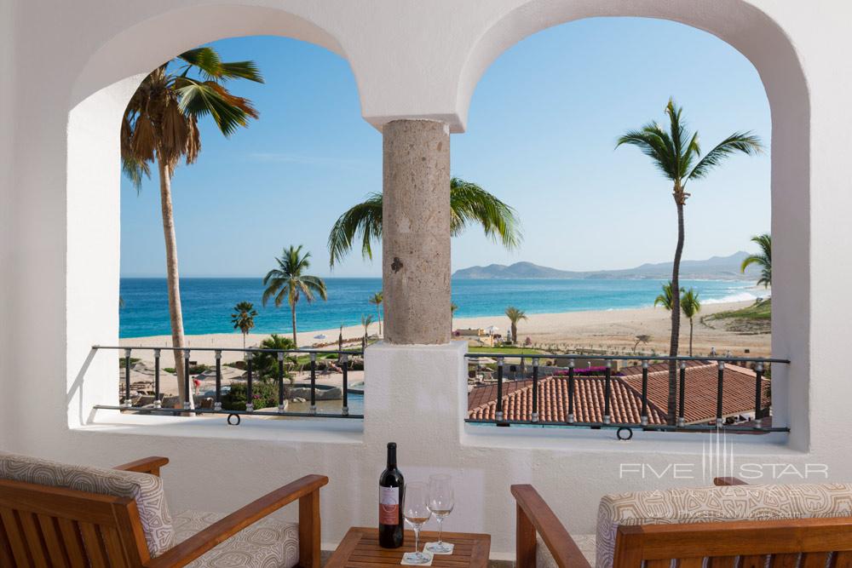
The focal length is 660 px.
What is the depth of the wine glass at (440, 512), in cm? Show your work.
Edges: (440, 474), (439, 554)
Actual span ~ 24.9 cm
Span in pixels = sqrt((440 - 439)**2 + (554 - 474)**2) = 80 px
Depth = focal length * actual span / span in pixels = 660 * 24.9 / 80 = 205.4 cm
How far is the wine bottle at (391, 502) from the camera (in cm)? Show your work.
Edges: (392, 441), (390, 548)
Actual span ~ 34.8 cm
Span in pixels = sqrt((392 - 390)**2 + (548 - 441)**2) = 107 px
Depth = focal length * actual span / span in pixels = 660 * 34.8 / 107 = 214.7 cm
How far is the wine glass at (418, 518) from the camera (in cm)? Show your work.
Edges: (419, 482), (416, 565)
Actual span ~ 25.4 cm
Span in pixels = sqrt((419 - 416)**2 + (565 - 482)**2) = 83 px
Depth = focal length * actual span / span in pixels = 660 * 25.4 / 83 = 202.0 cm
